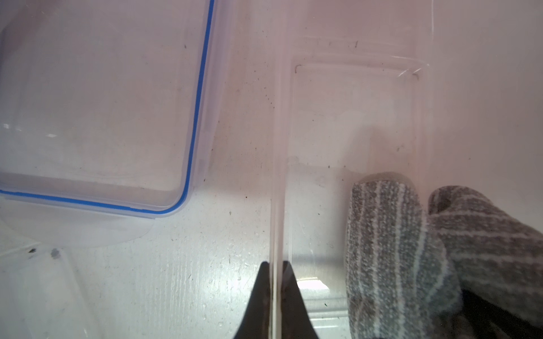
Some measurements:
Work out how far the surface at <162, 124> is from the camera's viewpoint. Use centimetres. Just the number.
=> 14.9
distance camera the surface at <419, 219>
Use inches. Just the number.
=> 4.5
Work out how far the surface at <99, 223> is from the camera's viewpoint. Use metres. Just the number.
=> 0.145
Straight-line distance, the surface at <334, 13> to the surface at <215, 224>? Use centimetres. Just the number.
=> 19.5
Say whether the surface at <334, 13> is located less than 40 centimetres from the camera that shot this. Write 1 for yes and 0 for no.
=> 1
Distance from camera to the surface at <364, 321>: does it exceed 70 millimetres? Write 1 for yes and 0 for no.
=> 1
